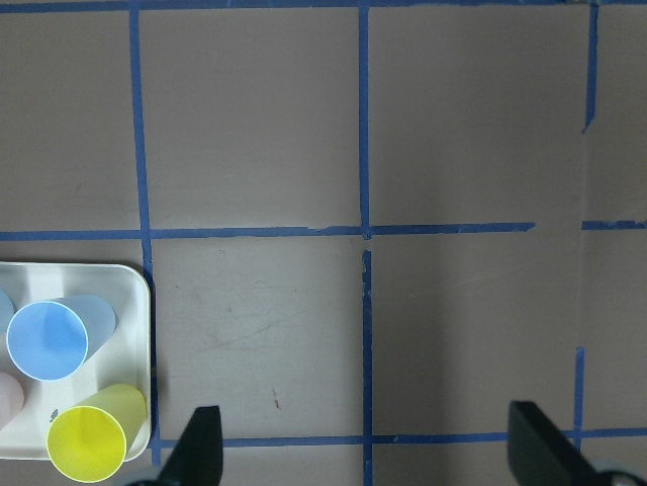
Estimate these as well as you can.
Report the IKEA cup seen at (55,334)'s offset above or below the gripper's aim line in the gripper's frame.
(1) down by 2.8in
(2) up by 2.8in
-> (1) down by 2.8in
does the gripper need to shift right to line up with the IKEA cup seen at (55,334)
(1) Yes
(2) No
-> (2) No
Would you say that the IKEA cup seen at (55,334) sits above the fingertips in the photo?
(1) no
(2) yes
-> (2) yes
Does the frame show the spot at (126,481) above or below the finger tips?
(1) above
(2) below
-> (2) below
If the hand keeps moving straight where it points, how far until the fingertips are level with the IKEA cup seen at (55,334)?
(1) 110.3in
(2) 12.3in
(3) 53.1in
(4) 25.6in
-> (2) 12.3in
